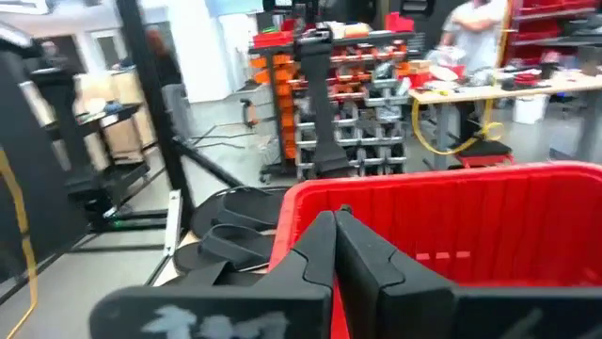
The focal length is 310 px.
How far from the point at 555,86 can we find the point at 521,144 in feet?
3.964

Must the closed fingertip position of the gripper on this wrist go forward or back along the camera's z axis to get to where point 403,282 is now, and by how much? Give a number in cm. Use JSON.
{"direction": "back", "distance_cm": 5.2}

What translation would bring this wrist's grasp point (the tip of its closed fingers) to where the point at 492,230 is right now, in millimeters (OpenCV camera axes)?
(262, 64, 319)

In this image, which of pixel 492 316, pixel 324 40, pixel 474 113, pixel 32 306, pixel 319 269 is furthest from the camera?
pixel 474 113

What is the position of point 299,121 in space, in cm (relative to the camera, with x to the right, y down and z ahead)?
(-1.4, -40.0, 243.5)

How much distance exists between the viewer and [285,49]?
2489mm

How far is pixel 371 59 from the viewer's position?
2193 millimetres

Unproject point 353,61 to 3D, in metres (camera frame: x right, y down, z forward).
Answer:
(0.380, -0.807, 2.217)

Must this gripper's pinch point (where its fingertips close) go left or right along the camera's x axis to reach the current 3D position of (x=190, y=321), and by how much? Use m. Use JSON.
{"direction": "left", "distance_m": 0.023}

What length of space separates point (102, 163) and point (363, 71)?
9.034 feet

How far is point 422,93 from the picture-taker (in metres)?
2.375

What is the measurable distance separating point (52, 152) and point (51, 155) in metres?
0.030

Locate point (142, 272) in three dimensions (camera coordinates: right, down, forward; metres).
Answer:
(-1.034, 0.654, 1.960)

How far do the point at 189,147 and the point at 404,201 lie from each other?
0.498m

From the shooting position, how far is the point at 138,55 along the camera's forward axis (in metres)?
0.612

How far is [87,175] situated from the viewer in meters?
0.740

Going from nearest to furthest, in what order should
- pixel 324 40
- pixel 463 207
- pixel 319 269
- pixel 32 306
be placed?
pixel 319 269 < pixel 463 207 < pixel 324 40 < pixel 32 306

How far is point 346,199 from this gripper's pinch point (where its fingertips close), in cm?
32.5

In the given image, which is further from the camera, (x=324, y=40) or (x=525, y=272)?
(x=324, y=40)

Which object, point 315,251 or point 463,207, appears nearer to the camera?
point 315,251

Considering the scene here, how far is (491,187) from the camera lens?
40.8 cm

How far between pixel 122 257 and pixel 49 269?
0.502 m

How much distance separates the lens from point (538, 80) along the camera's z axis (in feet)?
7.714

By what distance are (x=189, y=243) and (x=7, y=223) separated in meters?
2.179

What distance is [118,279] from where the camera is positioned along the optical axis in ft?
6.297

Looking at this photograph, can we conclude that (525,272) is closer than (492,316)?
No

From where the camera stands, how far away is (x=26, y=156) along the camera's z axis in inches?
83.11
